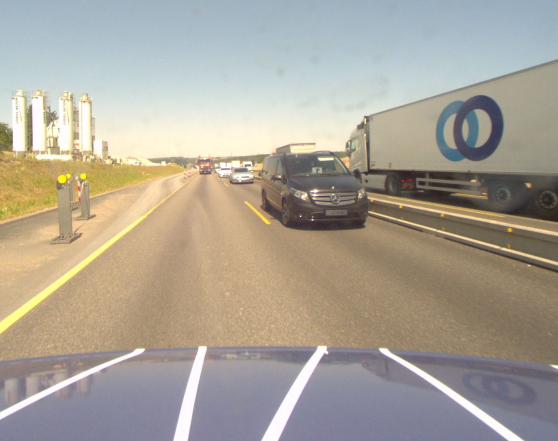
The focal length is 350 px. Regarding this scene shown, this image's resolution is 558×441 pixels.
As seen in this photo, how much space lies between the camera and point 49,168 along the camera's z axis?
25.8 metres

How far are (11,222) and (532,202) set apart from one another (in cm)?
1553

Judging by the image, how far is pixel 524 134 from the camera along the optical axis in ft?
34.4

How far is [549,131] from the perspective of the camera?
9813 millimetres

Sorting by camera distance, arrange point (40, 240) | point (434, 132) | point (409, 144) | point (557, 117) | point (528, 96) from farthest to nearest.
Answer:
1. point (409, 144)
2. point (434, 132)
3. point (528, 96)
4. point (557, 117)
5. point (40, 240)

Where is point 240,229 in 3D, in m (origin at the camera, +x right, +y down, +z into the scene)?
(-1.14, 0.23, 9.52)

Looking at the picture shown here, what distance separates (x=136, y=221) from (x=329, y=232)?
5886 millimetres

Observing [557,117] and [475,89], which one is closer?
[557,117]

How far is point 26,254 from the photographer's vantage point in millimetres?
6499

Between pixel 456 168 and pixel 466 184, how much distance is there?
63.4 inches

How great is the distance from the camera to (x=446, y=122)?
13253 mm

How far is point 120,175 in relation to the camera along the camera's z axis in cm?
4276

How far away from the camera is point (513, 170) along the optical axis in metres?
11.0

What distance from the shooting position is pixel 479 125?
11.8m

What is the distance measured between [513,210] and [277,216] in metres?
7.96

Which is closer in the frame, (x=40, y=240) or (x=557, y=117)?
(x=40, y=240)

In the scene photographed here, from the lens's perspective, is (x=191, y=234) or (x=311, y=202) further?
(x=311, y=202)

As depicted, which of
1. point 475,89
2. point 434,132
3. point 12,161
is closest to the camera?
point 475,89

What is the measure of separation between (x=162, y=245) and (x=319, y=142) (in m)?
29.7

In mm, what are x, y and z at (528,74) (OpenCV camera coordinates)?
(6085, -3751, 10087)

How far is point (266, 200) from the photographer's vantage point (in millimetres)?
11481

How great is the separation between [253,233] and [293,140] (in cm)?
2710

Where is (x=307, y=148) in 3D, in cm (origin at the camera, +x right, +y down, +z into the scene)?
(237, -708, 3531)
